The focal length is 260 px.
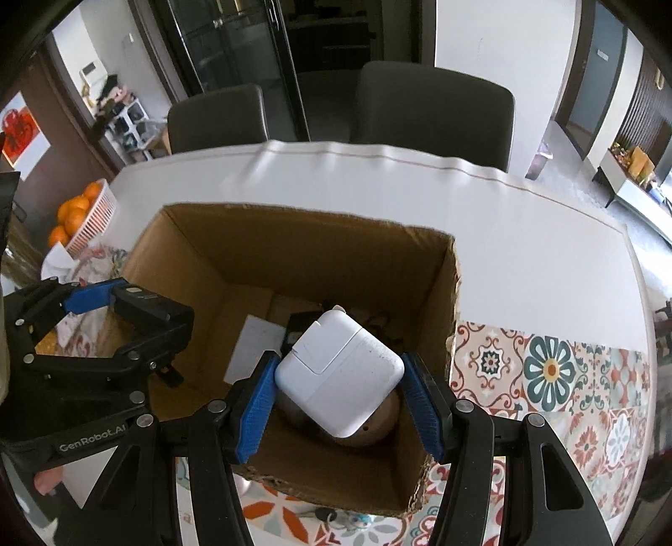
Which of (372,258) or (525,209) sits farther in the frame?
(525,209)

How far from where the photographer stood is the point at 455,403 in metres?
0.075

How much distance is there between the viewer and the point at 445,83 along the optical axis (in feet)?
1.309

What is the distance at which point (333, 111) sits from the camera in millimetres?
1815

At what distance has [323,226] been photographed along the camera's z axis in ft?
0.512

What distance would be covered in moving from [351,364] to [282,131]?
177.4 centimetres

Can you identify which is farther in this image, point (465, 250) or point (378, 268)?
point (465, 250)

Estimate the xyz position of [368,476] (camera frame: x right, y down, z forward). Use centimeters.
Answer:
(1.7, 11.4, 12.7)

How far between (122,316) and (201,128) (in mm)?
615

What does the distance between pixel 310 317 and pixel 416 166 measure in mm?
310

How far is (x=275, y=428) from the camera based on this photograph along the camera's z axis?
0.204 metres

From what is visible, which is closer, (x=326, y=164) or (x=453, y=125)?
(x=326, y=164)

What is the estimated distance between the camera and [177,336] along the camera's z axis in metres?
0.131

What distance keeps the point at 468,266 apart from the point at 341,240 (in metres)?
0.208

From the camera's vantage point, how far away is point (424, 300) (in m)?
0.204

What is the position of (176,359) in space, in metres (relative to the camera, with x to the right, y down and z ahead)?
(-0.172, 0.074, 0.227)

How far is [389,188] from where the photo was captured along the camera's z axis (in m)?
0.368

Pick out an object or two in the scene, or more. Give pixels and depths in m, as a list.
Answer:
- patterned mat [546,370]: 0.225 m
- white power adapter [340,374]: 0.101 m
- open cardboard box [420,269]: 0.168 m
